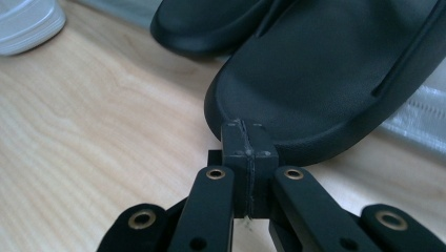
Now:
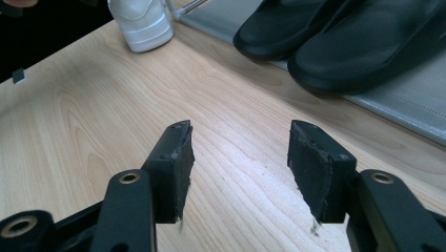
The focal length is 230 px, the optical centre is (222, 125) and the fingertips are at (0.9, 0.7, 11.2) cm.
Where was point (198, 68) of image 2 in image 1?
[105, 77]
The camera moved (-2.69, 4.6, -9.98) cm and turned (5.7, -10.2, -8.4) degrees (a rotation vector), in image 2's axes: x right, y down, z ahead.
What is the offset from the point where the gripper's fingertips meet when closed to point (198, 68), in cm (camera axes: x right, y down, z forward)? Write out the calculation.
Same point in image 1: (105, 77)
Lens distortion: small
Corrected for the turn = (105, 77) rotated by (-5.7, 10.2, 8.4) degrees = (160, 91)
Parallax in x = 160 - 198 = -38 px
Pixels from centre = 160 - 222 = -62 px
Depth = (focal length · move right - pixels from centre · move ahead) / parallax = (230 · (-2.69) - (-62) · (-9.98)) / (-38) = (-618.7 - 618.76) / (-38) = -1237.46 / (-38) = 32.6 cm
Right of the camera = (x - centre x) · depth / focal length = (198 - 222) · 32.6 / 230 = -3.4 cm
Down from the camera = (y - centre y) · depth / focal length = (68 - 125) · 32.6 / 230 = -8.1 cm
From the fingertips = (right, down, depth) - fingertips = (-3.4, -8.1, 32.6) - (0.9, 0.7, 11.2) = (-4.3, -8.8, 21.4) cm
Between the fingers? no
